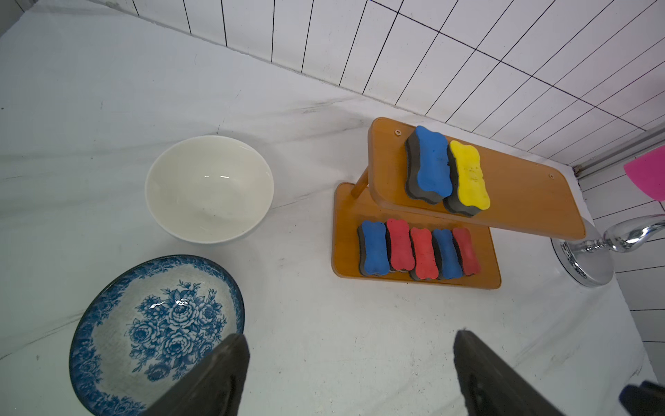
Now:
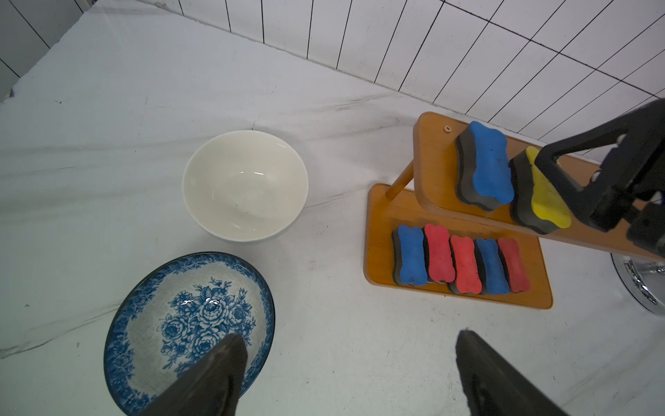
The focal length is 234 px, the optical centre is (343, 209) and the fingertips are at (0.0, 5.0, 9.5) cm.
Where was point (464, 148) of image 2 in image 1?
[411, 149]
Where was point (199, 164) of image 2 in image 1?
[162, 169]
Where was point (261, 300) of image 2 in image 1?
[230, 298]
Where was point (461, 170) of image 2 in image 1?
[409, 169]
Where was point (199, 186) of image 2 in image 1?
[163, 191]
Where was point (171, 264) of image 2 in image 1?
[137, 269]
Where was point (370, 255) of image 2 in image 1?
[337, 250]
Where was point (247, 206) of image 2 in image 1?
[214, 209]
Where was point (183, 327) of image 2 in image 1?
[152, 330]
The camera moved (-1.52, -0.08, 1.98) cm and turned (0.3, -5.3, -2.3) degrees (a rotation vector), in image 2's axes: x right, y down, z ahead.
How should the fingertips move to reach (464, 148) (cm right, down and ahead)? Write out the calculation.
Same point in image 1: (411, 149)
Lens distortion: small
With the camera's turn undone = (411, 149) rotated by (-0.3, 5.3, 2.3) degrees = (438, 152)
Shift in x = 438 - 464 = -26 px
Pixels from centre = 438 - 343 = 95 px
Depth = (focal length * move right - pixels from centre * move ahead) / shift = (234 * (-1.52) - 95 * 1.98) / (-26) = (-355.68 - 188.1) / (-26) = -543.78 / (-26) = 20.9 cm
Right of the camera: about 10.7 cm
Down from the camera: about -5.1 cm
From the fingertips = (right, down, depth) - fingertips = (10.7, -5.1, 20.9) - (0.0, 5.0, 9.5) = (10.7, -10.1, 11.4) cm
If I closed now, would that point be between the fingertips? no
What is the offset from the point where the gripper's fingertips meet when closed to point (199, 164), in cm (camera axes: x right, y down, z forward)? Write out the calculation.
Same point in image 1: (162, 169)
Lens distortion: small
With the camera's turn undone = (162, 169) rotated by (-0.3, 5.3, 2.3) degrees = (196, 166)
Shift in x = 196 - 199 = -3 px, too small to triangulate
Estimated depth: about 23.5 cm
Right of the camera: about -14.6 cm
Down from the camera: about -4.3 cm
From the fingertips = (right, down, depth) - fingertips = (-14.6, -4.3, 23.5) - (0.0, 5.0, 9.5) = (-14.6, -9.3, 14.0) cm
If I closed now, would that point be between the fingertips? no
